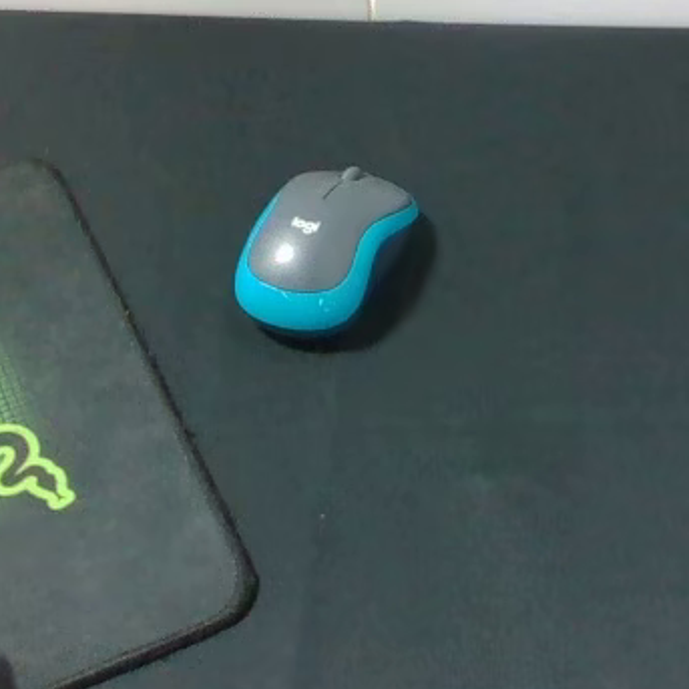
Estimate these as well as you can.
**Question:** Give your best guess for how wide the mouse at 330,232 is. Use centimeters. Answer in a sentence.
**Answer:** It measures about 5.5 cm.

